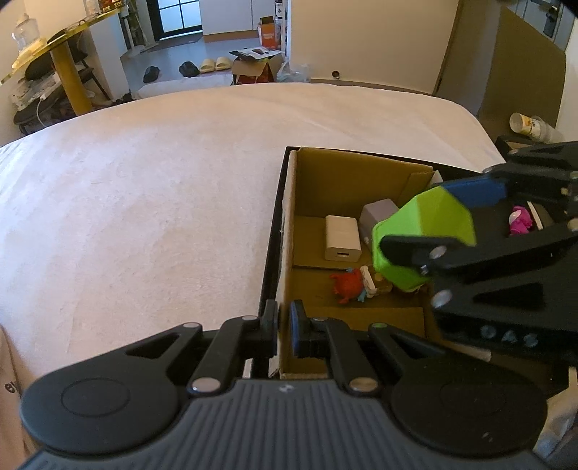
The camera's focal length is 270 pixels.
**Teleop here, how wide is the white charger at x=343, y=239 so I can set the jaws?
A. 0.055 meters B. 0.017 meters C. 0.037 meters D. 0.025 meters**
C

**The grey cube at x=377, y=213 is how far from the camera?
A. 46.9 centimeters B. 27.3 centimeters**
B

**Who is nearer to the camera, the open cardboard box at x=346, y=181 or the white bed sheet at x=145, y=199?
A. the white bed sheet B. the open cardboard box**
B

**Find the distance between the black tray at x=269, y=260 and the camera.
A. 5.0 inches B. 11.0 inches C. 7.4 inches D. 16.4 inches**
B

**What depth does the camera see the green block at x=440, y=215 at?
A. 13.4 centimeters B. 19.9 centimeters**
A

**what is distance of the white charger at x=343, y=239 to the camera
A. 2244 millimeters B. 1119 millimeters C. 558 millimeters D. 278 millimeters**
D

